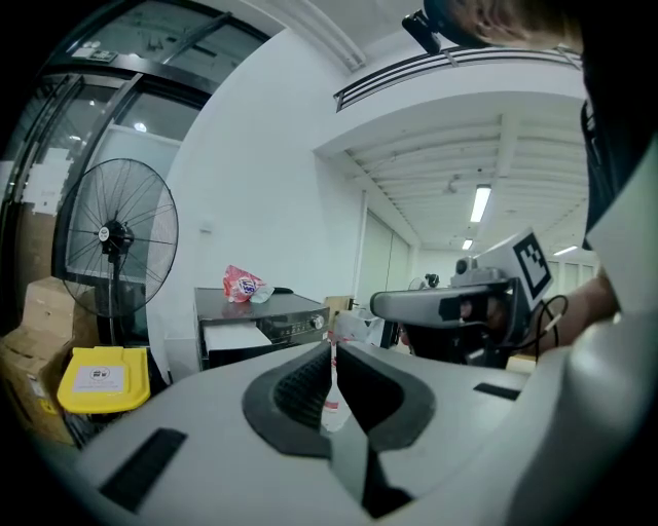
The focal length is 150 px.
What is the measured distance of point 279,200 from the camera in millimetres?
1389

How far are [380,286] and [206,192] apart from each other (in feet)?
11.49

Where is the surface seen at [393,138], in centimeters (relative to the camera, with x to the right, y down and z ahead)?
(75.9, -151.5, 148.7)

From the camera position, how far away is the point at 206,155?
0.86m

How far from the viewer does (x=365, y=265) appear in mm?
2867

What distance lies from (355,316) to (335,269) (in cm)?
68.0

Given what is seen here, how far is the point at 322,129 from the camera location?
152.2 centimetres

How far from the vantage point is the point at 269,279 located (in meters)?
1.39

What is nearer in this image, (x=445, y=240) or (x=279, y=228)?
(x=279, y=228)

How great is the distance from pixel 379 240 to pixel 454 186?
1.86 meters

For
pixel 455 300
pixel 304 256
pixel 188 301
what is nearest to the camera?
pixel 455 300

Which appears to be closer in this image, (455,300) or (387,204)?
(455,300)

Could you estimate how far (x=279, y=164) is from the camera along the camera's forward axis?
1.34 meters

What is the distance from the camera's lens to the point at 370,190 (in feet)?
8.48

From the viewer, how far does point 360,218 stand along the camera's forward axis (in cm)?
247.8

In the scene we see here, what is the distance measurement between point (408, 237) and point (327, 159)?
364.5 cm

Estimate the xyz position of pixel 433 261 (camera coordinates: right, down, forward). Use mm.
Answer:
(3419, -66, 4582)

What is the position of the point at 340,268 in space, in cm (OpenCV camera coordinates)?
(15.1, 7.5, 218.9)

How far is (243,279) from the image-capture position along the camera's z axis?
0.70 metres

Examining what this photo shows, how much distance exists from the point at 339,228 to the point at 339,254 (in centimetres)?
35.7

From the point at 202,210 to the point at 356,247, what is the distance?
6.749 feet

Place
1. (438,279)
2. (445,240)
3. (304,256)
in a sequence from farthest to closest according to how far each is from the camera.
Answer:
(445,240), (438,279), (304,256)

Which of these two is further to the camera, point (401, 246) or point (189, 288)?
point (401, 246)
